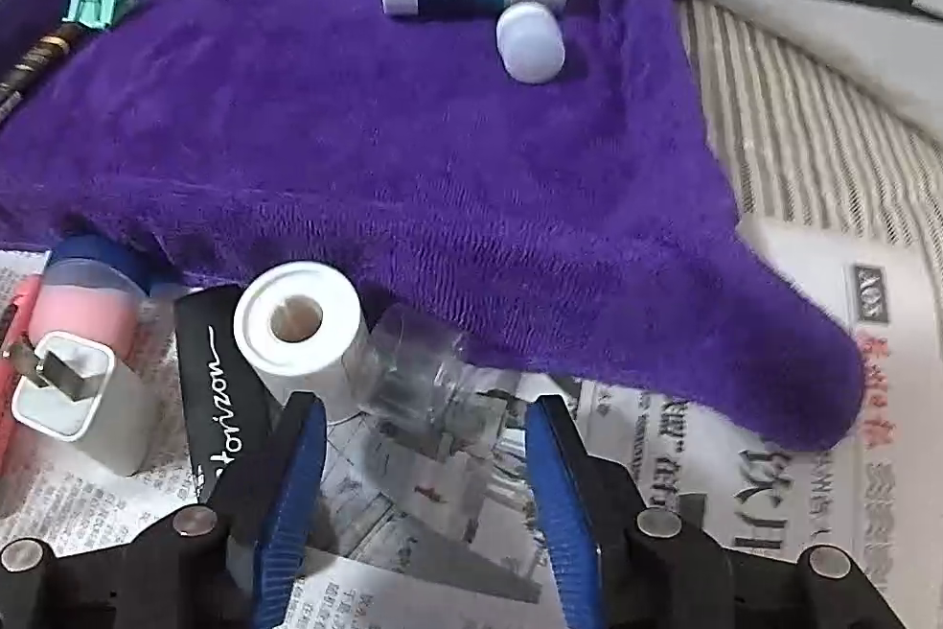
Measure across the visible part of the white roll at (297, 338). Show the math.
Actual span ~ 3.0 cm
Endpoints: (234, 332), (366, 346)
Span in the image = sqrt((366 - 234)**2 + (346 - 332)**2) = 133 px
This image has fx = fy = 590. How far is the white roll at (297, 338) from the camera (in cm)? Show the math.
Depth = focal length * actual span / span in the image = 590 * 3.0 / 133 = 13.3 cm
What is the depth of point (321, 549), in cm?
12.3
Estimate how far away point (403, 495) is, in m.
0.131
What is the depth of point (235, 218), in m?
0.134
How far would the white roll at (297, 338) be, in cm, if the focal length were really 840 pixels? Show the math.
Depth = focal length * actual span / span in the image = 840 * 3.0 / 133 = 18.9 cm
